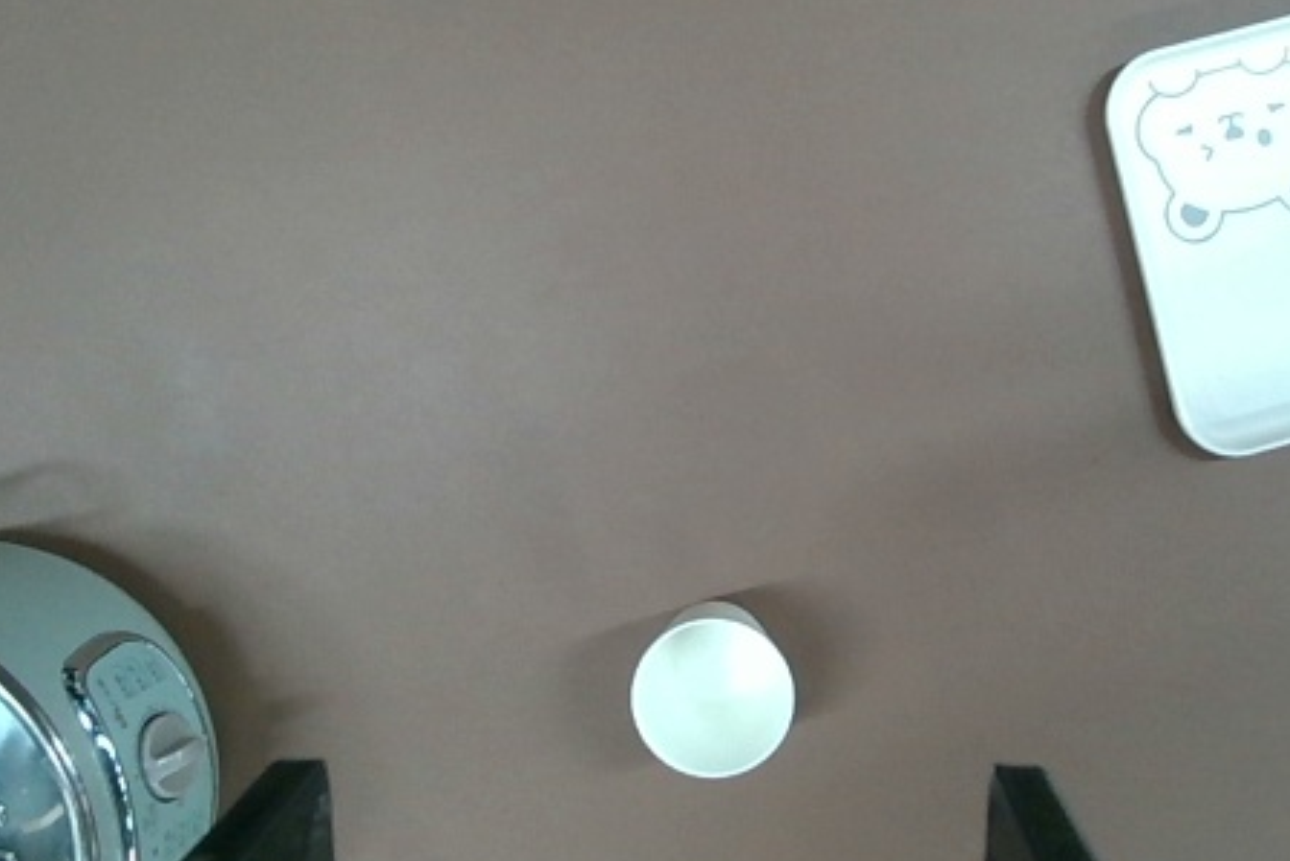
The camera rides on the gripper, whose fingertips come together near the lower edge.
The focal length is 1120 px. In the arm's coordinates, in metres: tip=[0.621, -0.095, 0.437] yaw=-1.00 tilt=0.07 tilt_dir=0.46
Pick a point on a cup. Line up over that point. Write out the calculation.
Cup: pixel (709, 686)
Going straight down, the gripper lands at: (706, 506)
Error right in the picture ≈ 0.002 m
Error up in the picture ≈ -0.077 m
Picture right, in the arm's axes = (cos(yaw), sin(yaw)) = (cos(-1.00), sin(-1.00)) = (0.540, -0.841)
Picture up, in the arm's axes = (-sin(yaw), cos(yaw)) = (0.841, 0.540)
Move = error right × picture right + error up × picture up = 0.002 × (0.540, -0.841) + (-0.077) × (0.841, 0.540) = (-0.064, -0.043) m
New position = tip + move = (0.621, -0.095) + (-0.064, -0.043) = (0.557, -0.138) m
Distance to move = √((-0.064)² + (-0.043)²) = 0.077 m
Lined up before the move (within 0.02 m)? 0.077 ≥ 0.02, so no
